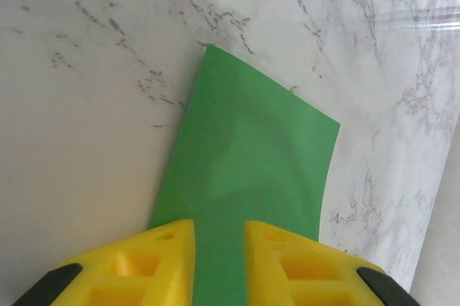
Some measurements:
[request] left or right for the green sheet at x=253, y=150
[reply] Right.
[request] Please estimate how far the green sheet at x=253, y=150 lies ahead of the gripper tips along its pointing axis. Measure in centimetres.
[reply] ~2.4 centimetres.
